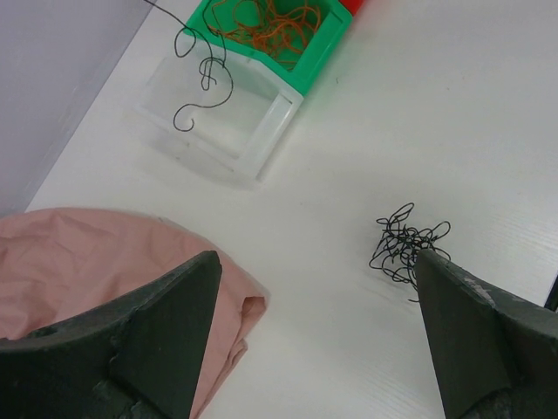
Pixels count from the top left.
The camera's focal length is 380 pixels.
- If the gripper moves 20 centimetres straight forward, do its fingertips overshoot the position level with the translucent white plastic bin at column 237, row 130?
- No.
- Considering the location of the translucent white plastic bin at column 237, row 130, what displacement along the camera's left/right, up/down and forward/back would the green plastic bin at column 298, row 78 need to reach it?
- Left 8.5 centimetres / down 5.1 centimetres / forward 5.6 centimetres.
